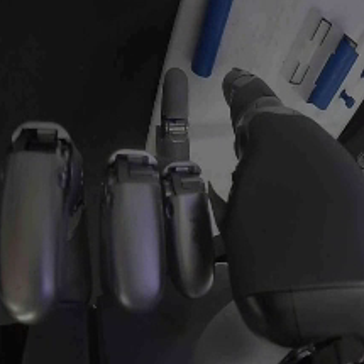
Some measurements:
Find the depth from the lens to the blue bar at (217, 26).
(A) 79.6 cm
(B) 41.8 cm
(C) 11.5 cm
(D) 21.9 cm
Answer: C
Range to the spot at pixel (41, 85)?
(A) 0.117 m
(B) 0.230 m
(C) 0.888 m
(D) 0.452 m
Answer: A
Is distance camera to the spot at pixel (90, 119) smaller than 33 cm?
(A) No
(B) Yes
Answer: B
